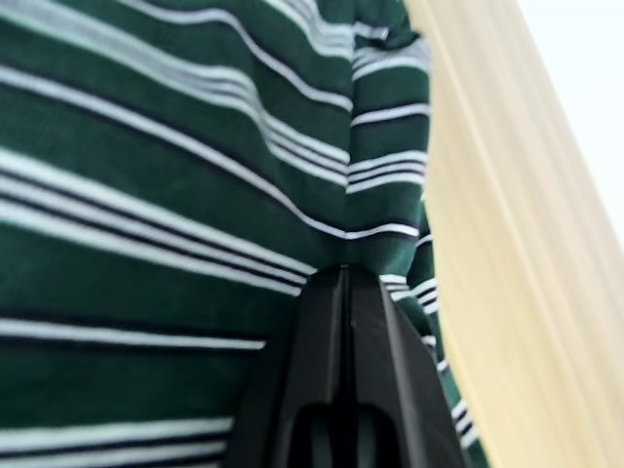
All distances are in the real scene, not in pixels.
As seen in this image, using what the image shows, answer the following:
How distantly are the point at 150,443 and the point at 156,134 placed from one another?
73 mm

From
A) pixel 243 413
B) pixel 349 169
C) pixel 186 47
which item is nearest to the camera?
pixel 243 413

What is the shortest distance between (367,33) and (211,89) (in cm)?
8.2

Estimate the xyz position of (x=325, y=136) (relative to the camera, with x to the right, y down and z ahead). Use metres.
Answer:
(0.002, -0.042, 0.108)

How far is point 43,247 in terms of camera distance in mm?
61

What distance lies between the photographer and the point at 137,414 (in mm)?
64

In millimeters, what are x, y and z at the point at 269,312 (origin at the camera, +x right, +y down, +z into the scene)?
(-14, 17, 83)

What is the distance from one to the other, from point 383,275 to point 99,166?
0.084 m

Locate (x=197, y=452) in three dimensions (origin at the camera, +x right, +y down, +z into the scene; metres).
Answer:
(-0.028, 0.047, 0.069)

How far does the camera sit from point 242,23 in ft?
0.320

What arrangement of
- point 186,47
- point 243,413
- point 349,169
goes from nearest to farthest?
point 243,413 → point 186,47 → point 349,169

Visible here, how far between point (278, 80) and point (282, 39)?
15mm

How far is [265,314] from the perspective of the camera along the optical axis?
3.26 inches

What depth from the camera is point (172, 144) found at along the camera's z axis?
0.078 m

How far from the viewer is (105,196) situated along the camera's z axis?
0.225 ft

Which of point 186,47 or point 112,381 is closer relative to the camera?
point 112,381

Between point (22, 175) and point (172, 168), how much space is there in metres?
0.029

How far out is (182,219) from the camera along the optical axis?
77 mm

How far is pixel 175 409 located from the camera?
0.069m

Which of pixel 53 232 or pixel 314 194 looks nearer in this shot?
pixel 53 232

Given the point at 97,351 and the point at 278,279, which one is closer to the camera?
the point at 97,351

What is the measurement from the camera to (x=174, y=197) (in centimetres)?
7.7

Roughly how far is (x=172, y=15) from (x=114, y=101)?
3.4 cm
